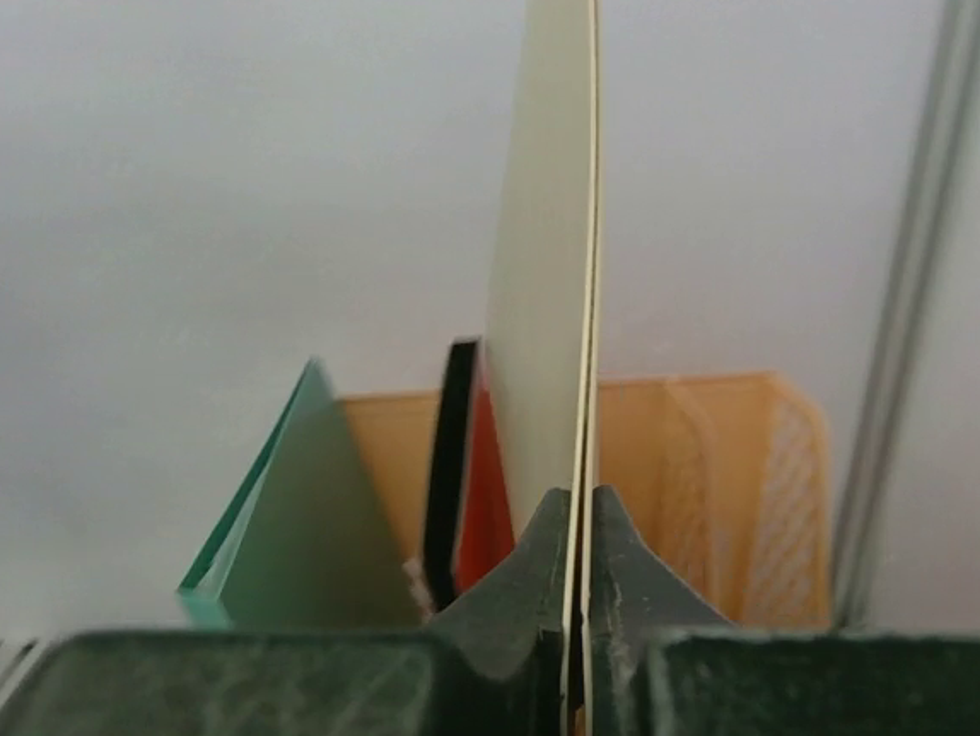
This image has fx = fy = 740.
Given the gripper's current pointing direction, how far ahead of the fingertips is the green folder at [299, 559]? Roughly 8.8 cm ahead of the tips.
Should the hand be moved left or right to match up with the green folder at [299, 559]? I'd say left.
